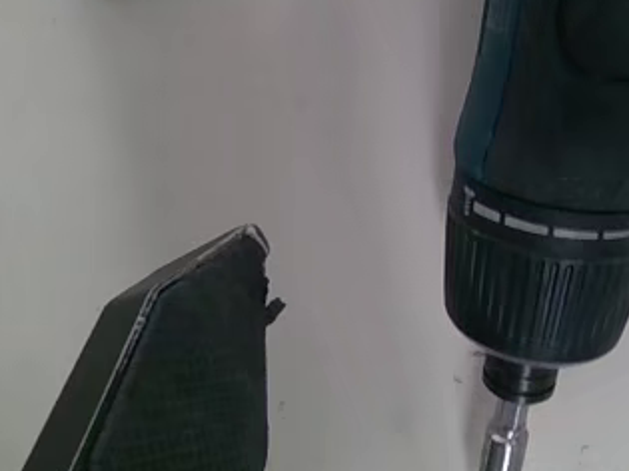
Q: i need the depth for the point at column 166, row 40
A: 168 millimetres
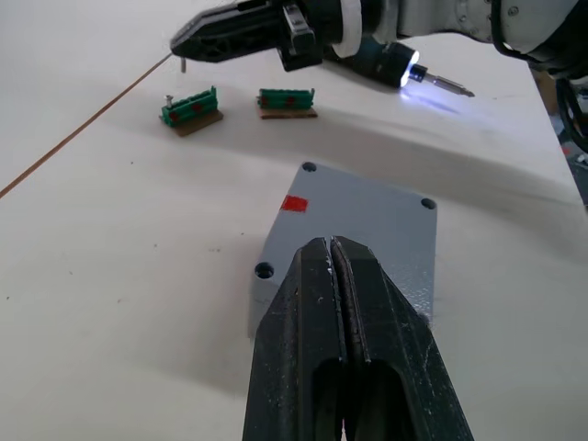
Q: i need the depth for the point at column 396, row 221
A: 166 millimetres
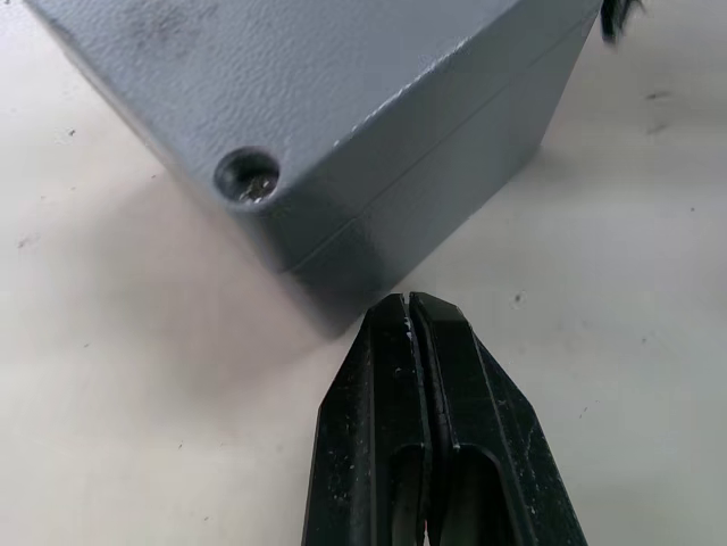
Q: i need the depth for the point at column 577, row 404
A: 89 millimetres
